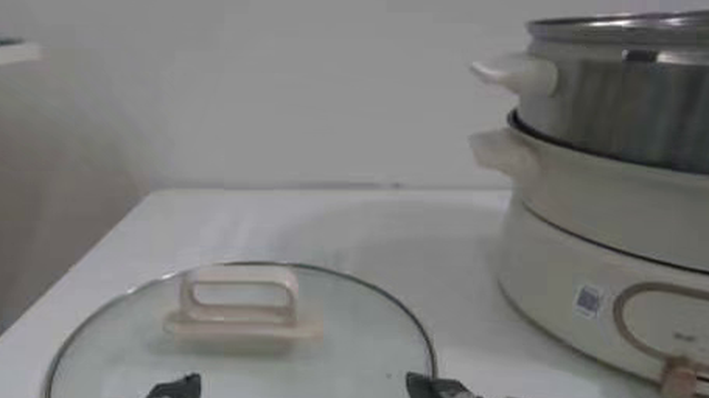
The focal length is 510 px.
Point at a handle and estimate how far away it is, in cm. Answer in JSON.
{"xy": [520, 72], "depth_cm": 35.4}
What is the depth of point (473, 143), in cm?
42.7
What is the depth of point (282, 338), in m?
0.36
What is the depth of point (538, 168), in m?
0.37
